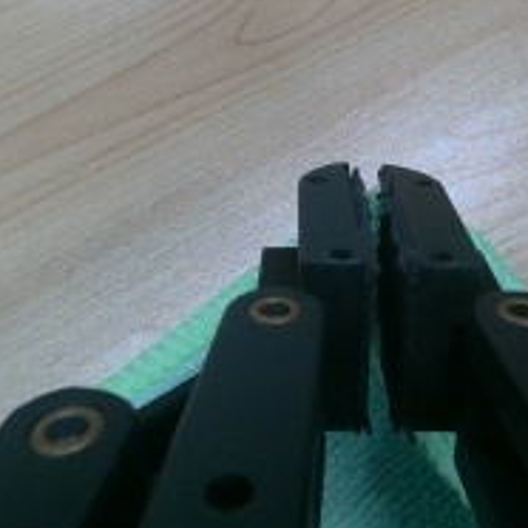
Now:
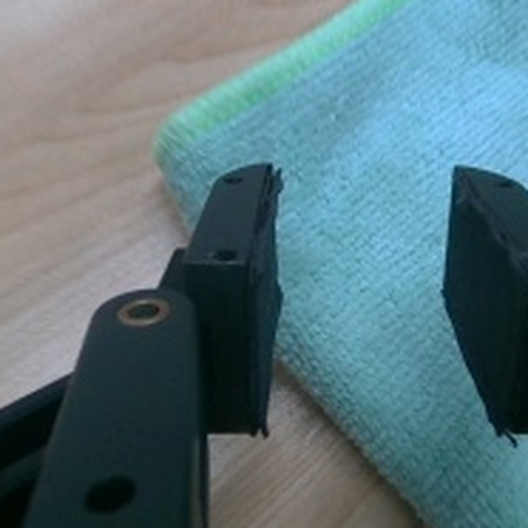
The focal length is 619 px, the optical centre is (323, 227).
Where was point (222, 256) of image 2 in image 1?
on the gripper
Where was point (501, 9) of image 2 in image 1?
out of view
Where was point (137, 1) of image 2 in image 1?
[129, 240]
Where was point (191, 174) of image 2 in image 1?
out of view
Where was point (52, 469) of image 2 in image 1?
on the gripper
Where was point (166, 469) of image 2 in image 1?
on the gripper
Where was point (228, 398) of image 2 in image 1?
on the gripper
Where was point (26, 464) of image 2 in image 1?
on the gripper
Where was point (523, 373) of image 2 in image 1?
on the gripper
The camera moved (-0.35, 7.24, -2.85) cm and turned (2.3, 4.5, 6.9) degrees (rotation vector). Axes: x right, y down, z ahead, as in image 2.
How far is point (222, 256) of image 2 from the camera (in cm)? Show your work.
Same point in image 1: it moves with the camera, so can't triangulate
Estimated depth ≈ 7.9 cm
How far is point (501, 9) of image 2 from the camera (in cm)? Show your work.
Same point in image 1: out of view, so can't triangulate
Estimated depth ≈ 15.2 cm
